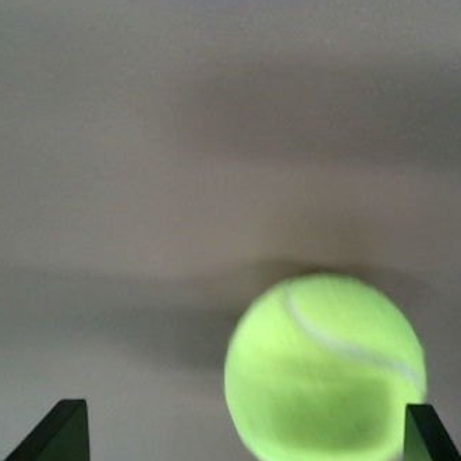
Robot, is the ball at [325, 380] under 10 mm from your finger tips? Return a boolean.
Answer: False
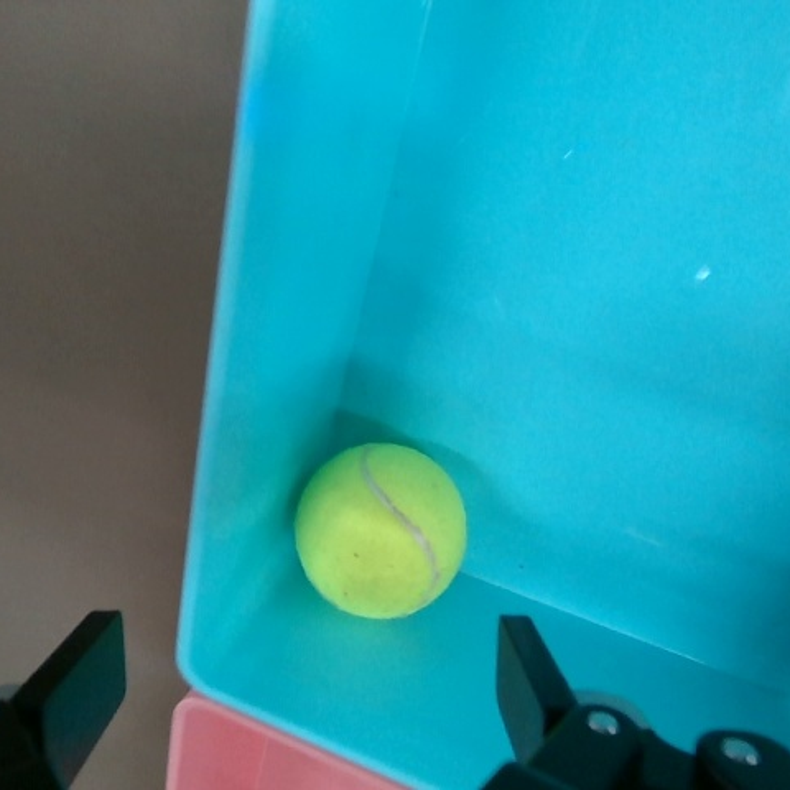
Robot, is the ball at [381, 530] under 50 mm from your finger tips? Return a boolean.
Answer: False
